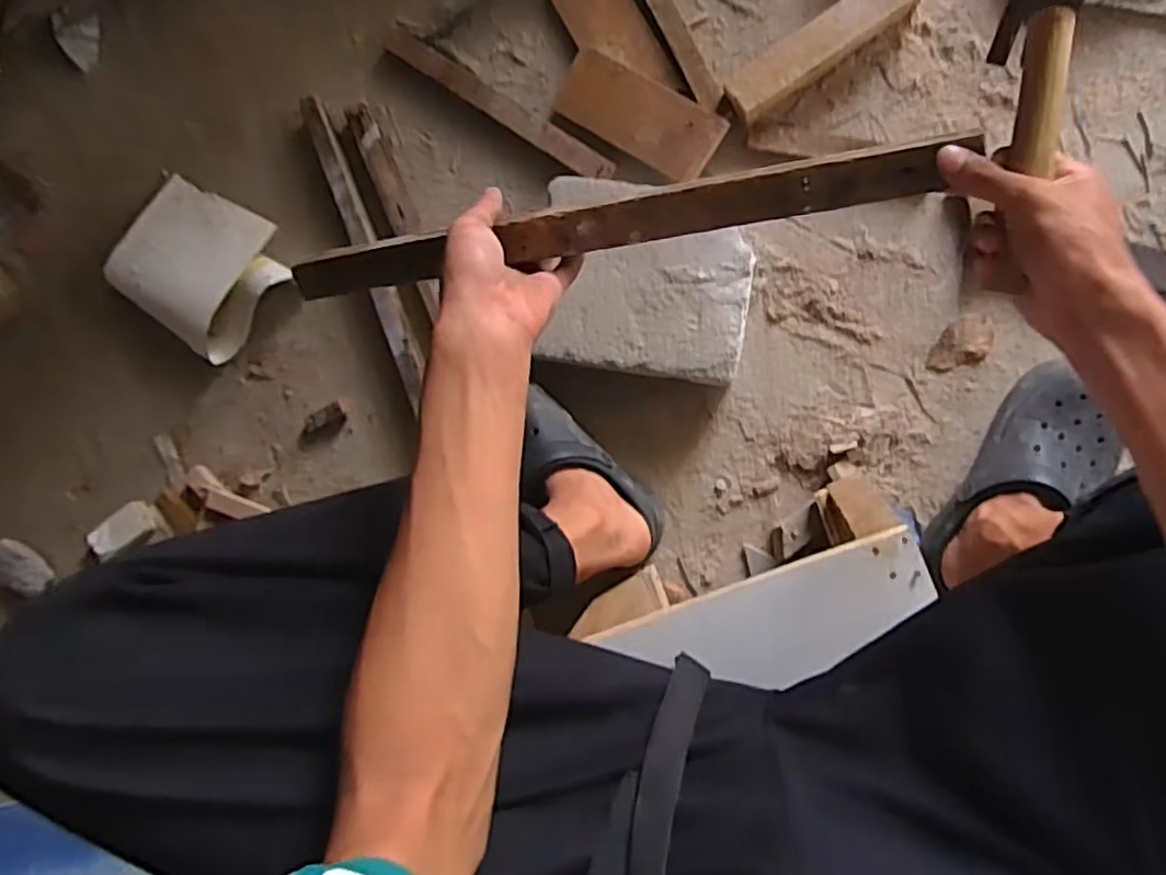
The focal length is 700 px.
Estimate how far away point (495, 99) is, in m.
0.844
